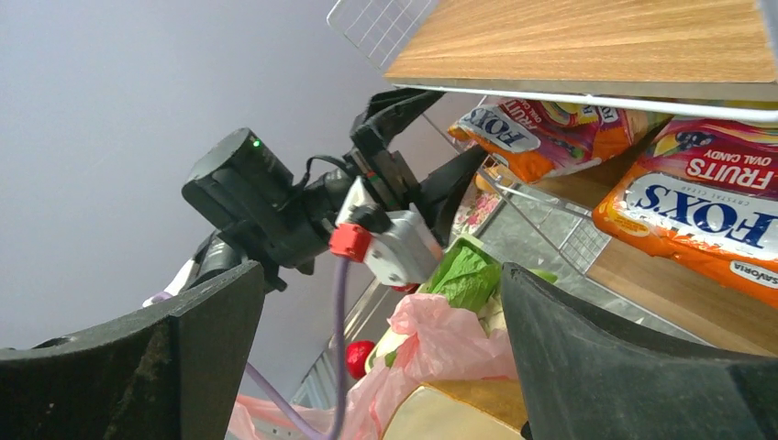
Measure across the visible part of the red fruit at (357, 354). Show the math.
Real size ~ 7.0 cm
Edges: (350, 376), (362, 340)
Apparent size = sqrt((362 - 350)**2 + (376 - 340)**2) = 38 px
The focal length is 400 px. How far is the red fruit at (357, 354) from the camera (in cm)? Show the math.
Depth = focal length * real size / apparent size = 400 * 7.0 / 38 = 73.7 cm
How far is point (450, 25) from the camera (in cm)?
30.8
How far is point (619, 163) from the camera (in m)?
0.330
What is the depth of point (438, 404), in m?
0.325
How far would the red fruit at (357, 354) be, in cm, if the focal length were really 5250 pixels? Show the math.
Depth = focal length * real size / apparent size = 5250 * 7.0 / 38 = 967.1 cm
